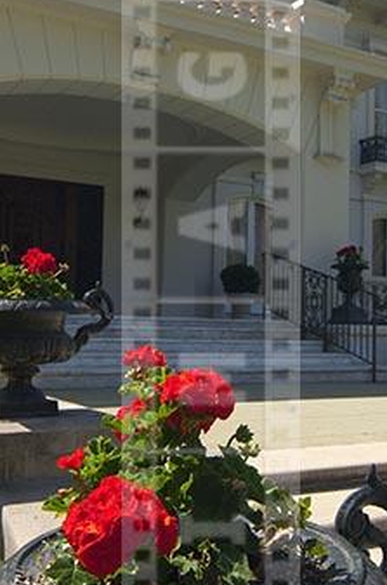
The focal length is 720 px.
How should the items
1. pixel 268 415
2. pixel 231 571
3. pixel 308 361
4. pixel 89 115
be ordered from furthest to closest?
pixel 89 115 > pixel 308 361 > pixel 268 415 > pixel 231 571

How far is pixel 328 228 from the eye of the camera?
12558mm

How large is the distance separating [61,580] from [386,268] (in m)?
17.9

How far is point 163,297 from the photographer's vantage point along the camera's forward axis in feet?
46.9

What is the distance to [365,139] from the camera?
1805 centimetres

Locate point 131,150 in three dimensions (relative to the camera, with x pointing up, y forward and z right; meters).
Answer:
(0.39, 1.97, -0.17)

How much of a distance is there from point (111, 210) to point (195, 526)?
1388 cm

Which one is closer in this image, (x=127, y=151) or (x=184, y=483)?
(x=184, y=483)

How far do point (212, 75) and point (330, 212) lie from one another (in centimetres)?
309

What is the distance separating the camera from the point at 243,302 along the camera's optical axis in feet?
45.1

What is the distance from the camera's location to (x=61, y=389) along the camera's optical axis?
324 inches

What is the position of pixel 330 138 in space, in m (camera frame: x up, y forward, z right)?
(2.66, 12.41, 2.37)

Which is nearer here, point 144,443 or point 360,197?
point 144,443

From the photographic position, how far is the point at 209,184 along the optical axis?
570 inches

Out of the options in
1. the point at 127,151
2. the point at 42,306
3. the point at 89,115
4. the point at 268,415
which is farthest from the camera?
the point at 89,115

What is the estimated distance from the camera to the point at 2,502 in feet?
11.1

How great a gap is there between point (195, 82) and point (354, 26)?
8.86 metres

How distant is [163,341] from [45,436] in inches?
266

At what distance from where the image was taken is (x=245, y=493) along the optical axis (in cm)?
141

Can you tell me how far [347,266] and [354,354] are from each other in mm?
1432

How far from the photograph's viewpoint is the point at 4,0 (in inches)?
388

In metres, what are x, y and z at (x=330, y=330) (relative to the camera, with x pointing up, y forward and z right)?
(-0.61, 11.64, 2.23)

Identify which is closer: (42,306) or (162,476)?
(162,476)
